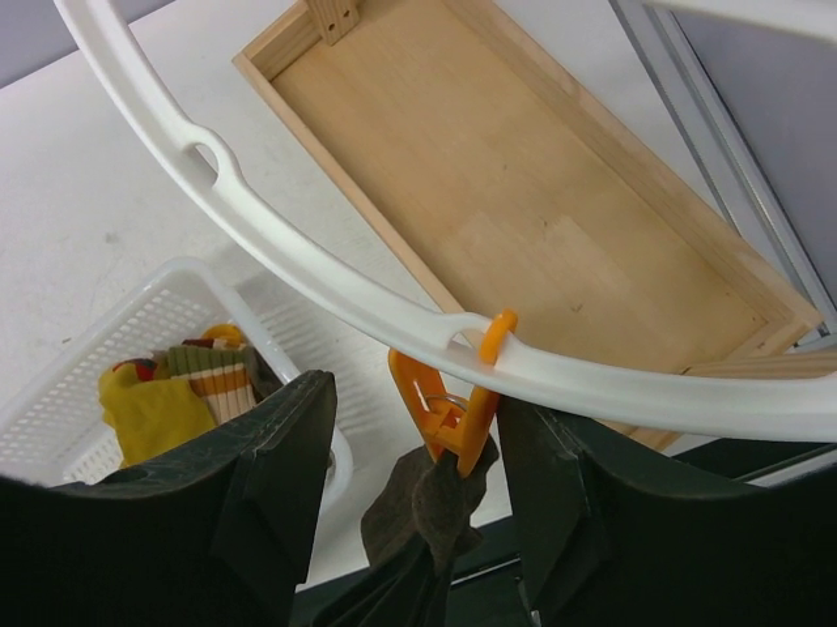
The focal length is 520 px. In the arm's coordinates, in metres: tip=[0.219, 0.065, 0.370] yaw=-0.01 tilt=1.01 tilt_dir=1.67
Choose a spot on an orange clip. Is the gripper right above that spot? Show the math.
Orange clip: at (451, 423)
Where the gripper would land: (405, 376)
Gap right in the picture ≈ 0.013 m
Gap up in the picture ≈ -0.014 m
Picture right, in the arm's axes = (cos(yaw), sin(yaw)) = (cos(-0.01), sin(-0.01)) = (1.000, -0.010)
Picture up, in the arm's axes = (-sin(yaw), cos(yaw)) = (0.010, 1.000)
Move = gap right × picture right + gap up × picture up = 0.013 × (1.000, -0.010) + (-0.014) × (0.010, 1.000) = (0.013, -0.014) m
New position = tip + move = (0.219, 0.065) + (0.013, -0.014) = (0.232, 0.051) m
Length of the move = √(0.013² + (-0.014)²) = 0.019 m
Lined up (within 0.02 m)? 0.019 < 0.02, so yes
